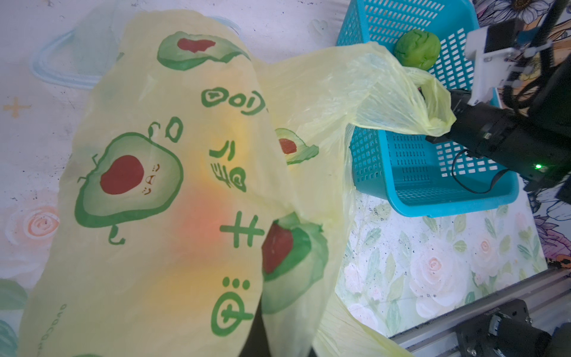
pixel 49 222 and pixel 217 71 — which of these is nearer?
pixel 217 71

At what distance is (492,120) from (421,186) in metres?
0.175

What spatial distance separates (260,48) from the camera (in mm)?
347

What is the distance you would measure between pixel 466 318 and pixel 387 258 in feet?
0.650

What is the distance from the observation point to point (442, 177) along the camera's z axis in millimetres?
404

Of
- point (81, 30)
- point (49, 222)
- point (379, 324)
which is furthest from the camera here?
point (379, 324)

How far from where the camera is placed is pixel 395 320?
335 mm

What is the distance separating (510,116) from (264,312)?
34.5cm

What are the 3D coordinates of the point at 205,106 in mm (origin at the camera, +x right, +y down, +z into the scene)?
(-41, -34, 112)

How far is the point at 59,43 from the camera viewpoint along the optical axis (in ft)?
0.857

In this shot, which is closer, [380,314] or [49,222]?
[49,222]

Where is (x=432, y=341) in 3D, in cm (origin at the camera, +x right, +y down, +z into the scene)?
(27.0, 27.6, 34.9)

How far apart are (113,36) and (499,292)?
31.89 inches

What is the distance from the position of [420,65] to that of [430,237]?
0.310m

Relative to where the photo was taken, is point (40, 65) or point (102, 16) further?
point (102, 16)

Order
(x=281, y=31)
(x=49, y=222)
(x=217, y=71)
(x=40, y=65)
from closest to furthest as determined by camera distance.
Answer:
(x=217, y=71)
(x=49, y=222)
(x=40, y=65)
(x=281, y=31)

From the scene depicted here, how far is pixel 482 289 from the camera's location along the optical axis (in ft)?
1.316

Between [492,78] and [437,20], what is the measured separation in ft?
0.733

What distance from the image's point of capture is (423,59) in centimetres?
37.6

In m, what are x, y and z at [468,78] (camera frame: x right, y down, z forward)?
(0.349, -0.160, 0.367)

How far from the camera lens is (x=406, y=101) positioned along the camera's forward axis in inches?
6.66

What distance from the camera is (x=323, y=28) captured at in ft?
1.292

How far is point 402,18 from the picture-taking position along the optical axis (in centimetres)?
37.5
